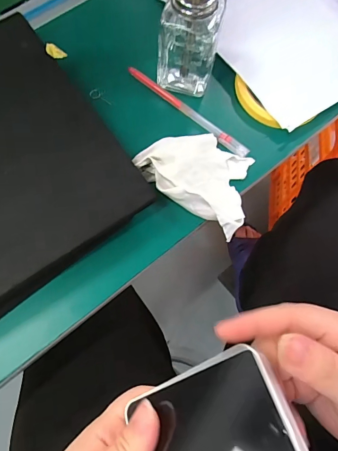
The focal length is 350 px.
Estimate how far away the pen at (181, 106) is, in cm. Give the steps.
Edges: (127, 69), (246, 155)
Real size across the line of sight ≈ 15.2 cm
Size in the image = √((246 - 127)² + (155 - 69)²) = 147 px
Distance = focal length × real size / size in the image = 350 × 15.2 / 147 = 36.2 cm
